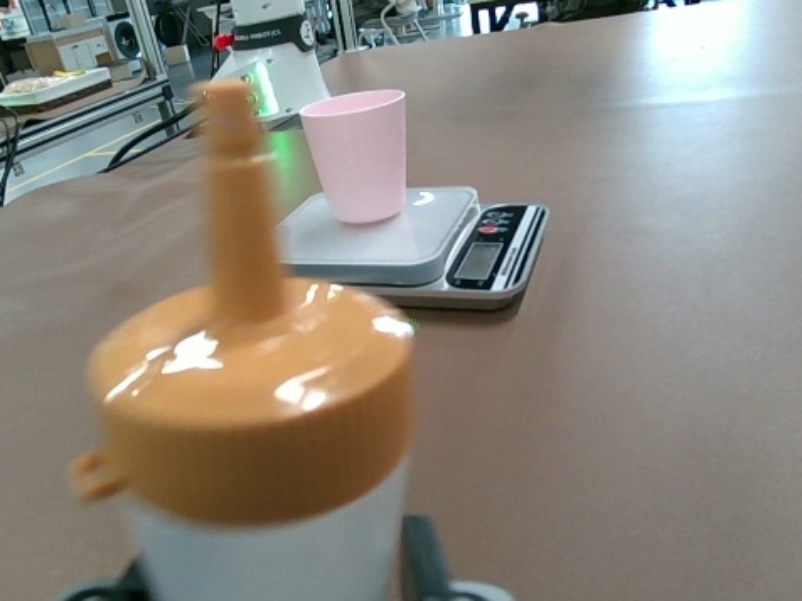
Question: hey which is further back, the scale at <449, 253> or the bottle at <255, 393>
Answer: Out of the scale at <449, 253> and the bottle at <255, 393>, the one further from the camera is the scale.

